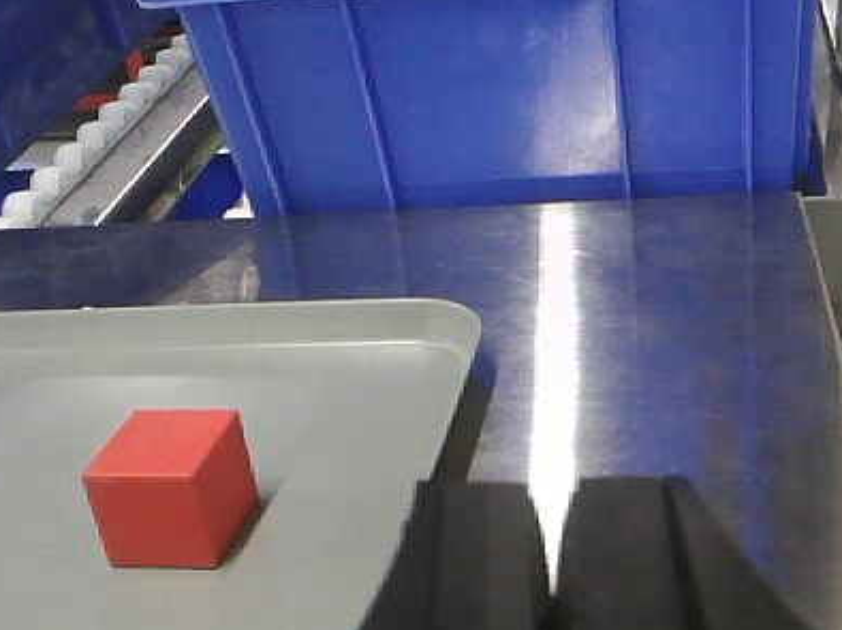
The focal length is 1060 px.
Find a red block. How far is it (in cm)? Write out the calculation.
Pixel: (169, 483)
Edges: (86, 489), (255, 489)
Size in pixels = 255 − 86 = 169 px
Physical size ≈ 5.1 cm
Distance from the camera = focal length × physical size / size in pixels = 1060 × 5.1 / 169 = 32.0 cm
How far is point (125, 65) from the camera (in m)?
0.927
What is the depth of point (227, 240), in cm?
57.0
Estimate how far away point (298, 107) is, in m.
0.577
